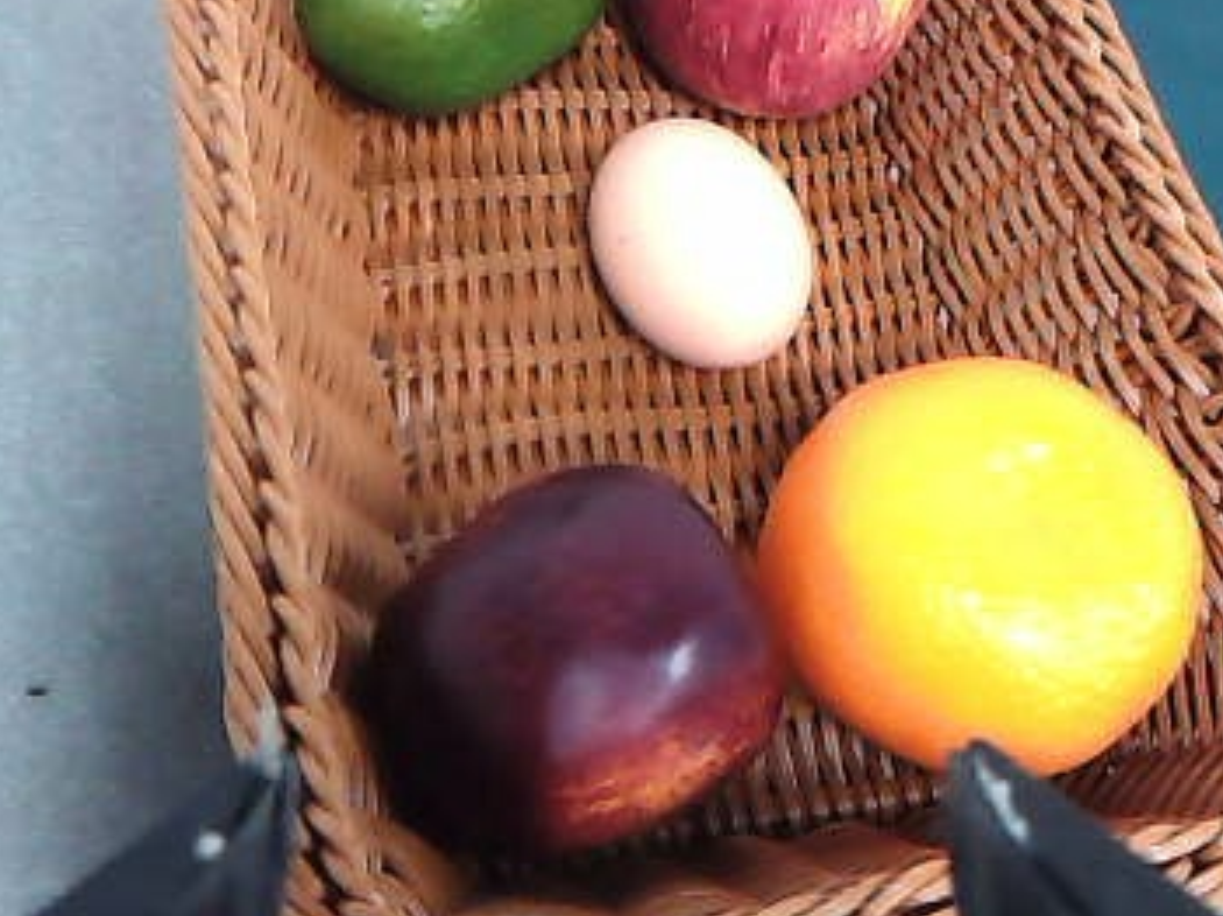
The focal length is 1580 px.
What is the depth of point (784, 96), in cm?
35.8
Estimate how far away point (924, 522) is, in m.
0.267
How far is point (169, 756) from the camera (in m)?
0.298
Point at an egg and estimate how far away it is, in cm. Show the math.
Pixel: (697, 246)
Opposite edges: (700, 120), (700, 368)
Size in the image = 368 − 120 = 248 px
Actual size ≈ 5.2 cm
Depth = focal length × actual size ÷ size in the image = 1580 × 5.2 ÷ 248 = 33.1 cm
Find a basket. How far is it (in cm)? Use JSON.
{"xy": [295, 456], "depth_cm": 26.5}
